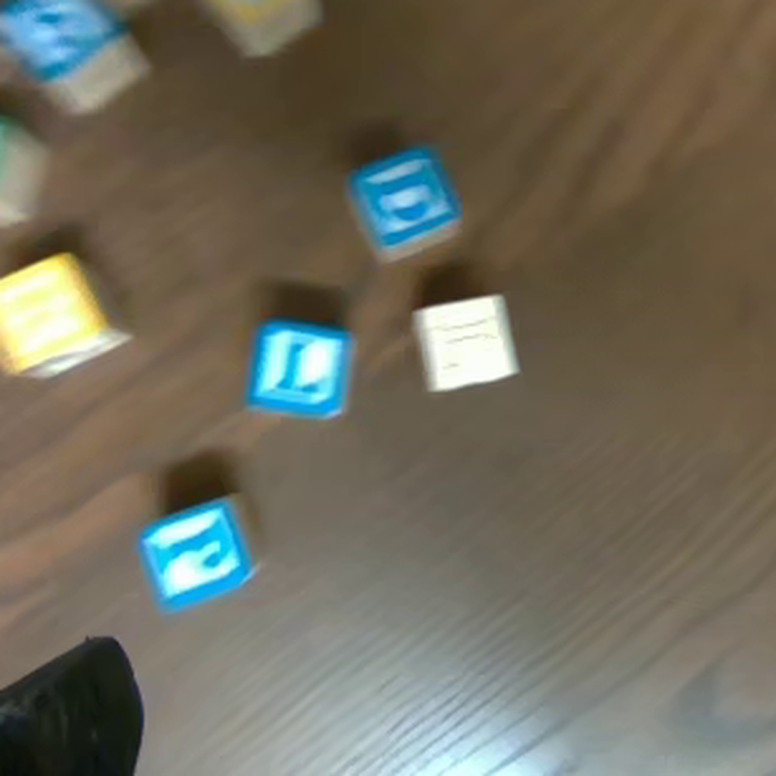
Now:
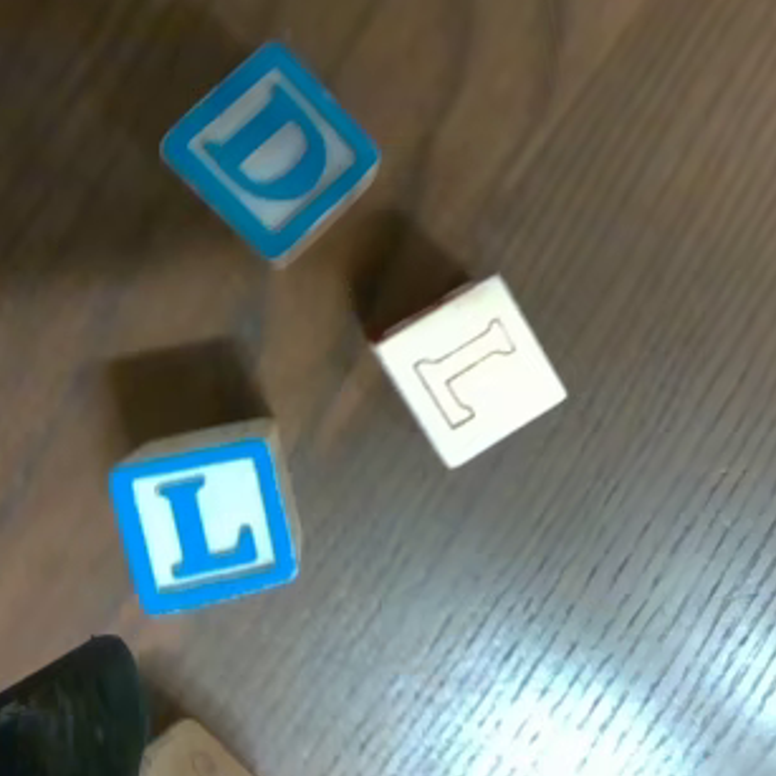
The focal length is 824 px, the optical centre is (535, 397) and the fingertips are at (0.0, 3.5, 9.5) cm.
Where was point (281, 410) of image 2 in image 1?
[358, 336]
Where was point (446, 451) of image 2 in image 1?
[437, 379]
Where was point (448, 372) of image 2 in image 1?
[451, 337]
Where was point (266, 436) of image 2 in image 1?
[348, 338]
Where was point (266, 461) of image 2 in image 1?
[344, 346]
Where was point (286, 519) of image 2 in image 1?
[343, 381]
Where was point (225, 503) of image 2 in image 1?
[316, 361]
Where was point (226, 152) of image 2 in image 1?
[382, 187]
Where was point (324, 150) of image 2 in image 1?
[436, 202]
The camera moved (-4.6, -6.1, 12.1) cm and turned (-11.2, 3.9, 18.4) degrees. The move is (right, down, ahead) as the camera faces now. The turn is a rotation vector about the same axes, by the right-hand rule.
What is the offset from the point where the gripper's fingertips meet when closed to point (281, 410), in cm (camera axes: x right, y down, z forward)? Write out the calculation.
In image 1: (358, 336)
Lens distortion: small
Corrected for the turn = (358, 336) rotated by (11.2, -3.9, -18.4) degrees = (256, 242)
Shift in y = 242 - 410 = -168 px
Pixels from centre = 242 - 397 = -155 px
Depth = (focal length · move down - pixels from centre · move ahead) / shift = (824 · (-6.1) - (-155) · 12.1) / (-168) = (-5026.4 - (-1875.5)) / (-168) = -3150.9 / (-168) = 18.8 cm
Right of the camera = (x - centre x) · depth / focal length = (281 - 535) · 18.8 / 824 = -5.8 cm
Down from the camera = (y - centre y) · depth / focal length = (410 - 397) · 18.8 / 824 = 0.3 cm
From the fingertips = (right, down, depth) - fingertips = (-5.8, 0.3, 18.8) - (0.0, 3.5, 9.5) = (-5.8, -3.2, 9.3) cm
Is that point where the fingertips would close? no
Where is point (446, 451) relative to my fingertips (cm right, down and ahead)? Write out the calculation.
In image 1: (437, 379)
Lens distortion: small
Corrected for the turn = (437, 379) rotated by (11.2, -3.9, -18.4) degrees = (351, 259)
Shift in y = 259 - 451 = -192 px
Pixels from centre = 259 - 397 = -138 px
Depth = (focal length · move down - pixels from centre · move ahead) / shift = (824 · (-6.1) - (-138) · 12.1) / (-192) = (-5026.4 - (-1669.8)) / (-192) = -3356.6 / (-192) = 17.5 cm
Right of the camera = (x - centre x) · depth / focal length = (446 - 535) · 17.5 / 824 = -1.9 cm
Down from the camera = (y - centre y) · depth / focal length = (451 - 397) · 17.5 / 824 = 1.1 cm
From the fingertips = (right, down, depth) - fingertips = (-1.9, 1.1, 17.5) - (0.0, 3.5, 9.5) = (-1.9, -2.4, 8.0) cm
Is that point where the fingertips would close? no
